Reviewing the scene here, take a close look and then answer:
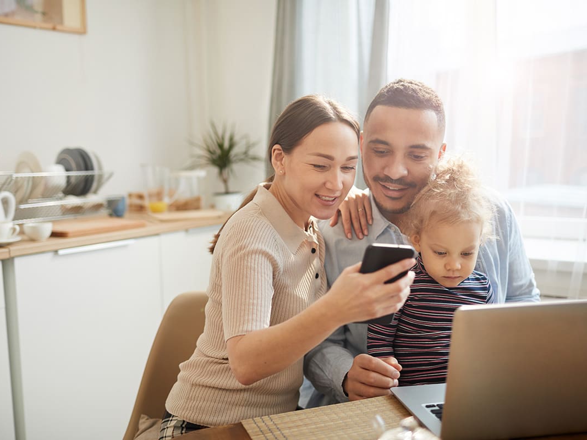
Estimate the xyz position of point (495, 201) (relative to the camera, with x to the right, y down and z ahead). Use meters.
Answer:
(0.55, -0.05, 1.39)

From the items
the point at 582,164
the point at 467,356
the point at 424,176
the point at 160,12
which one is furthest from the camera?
the point at 160,12

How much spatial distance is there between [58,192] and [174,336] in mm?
1153

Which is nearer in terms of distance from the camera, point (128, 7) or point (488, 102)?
point (488, 102)

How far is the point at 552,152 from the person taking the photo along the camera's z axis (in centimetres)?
196

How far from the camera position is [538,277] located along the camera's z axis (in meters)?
1.95

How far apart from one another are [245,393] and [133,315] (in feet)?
4.21

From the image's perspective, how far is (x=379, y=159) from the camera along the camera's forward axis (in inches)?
54.2

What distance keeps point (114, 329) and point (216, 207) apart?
87 centimetres

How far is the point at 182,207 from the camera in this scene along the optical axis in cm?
270

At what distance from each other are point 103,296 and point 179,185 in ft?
2.61

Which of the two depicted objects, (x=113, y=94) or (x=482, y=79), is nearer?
(x=482, y=79)

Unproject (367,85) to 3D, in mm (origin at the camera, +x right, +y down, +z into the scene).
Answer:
(326, -595, 2288)

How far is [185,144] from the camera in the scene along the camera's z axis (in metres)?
3.14

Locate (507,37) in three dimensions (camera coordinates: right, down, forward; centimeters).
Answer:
(82, -70, 198)

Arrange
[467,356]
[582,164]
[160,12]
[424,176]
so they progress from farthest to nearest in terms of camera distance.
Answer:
[160,12]
[582,164]
[424,176]
[467,356]

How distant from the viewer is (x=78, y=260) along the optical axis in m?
2.02

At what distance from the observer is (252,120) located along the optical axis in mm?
2991

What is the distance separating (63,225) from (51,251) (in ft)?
0.77

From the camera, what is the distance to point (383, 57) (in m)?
2.20

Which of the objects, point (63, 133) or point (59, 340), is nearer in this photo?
point (59, 340)

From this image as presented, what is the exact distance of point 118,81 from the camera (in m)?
2.77

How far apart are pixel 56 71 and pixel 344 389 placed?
7.07ft
